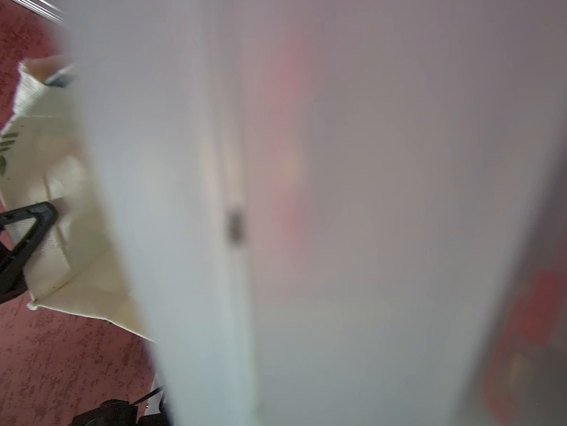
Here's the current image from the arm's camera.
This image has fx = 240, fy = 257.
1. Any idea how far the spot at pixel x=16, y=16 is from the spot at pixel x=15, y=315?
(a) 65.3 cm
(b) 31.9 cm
a
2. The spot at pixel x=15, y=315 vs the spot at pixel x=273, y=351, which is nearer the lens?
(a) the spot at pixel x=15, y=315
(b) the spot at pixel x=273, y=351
b
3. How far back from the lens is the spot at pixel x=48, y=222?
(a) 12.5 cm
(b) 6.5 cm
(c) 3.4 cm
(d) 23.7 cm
d
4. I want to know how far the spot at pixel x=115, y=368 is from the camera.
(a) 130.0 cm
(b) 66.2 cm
b
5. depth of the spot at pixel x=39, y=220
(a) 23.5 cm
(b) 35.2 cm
a
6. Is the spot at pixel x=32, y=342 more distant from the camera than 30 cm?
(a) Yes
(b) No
a
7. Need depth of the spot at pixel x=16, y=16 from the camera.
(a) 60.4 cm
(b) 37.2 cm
a
